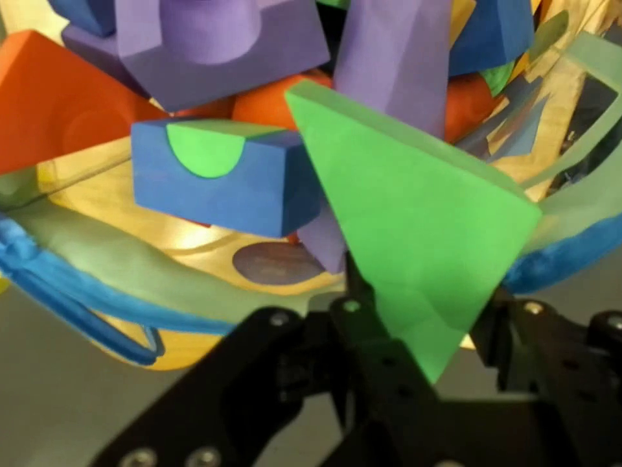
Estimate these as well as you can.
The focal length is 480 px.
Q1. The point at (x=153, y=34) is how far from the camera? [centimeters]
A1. Close to 18.2 centimeters.

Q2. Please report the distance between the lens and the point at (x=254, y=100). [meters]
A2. The camera is 0.206 meters from the point at (x=254, y=100).

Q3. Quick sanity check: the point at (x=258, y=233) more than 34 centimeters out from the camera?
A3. No.

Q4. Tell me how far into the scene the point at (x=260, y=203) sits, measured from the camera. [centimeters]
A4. 19.3 centimeters from the camera.

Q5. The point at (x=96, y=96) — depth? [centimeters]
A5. Roughly 21.8 centimeters from the viewpoint.

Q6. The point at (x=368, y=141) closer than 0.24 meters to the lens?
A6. Yes.

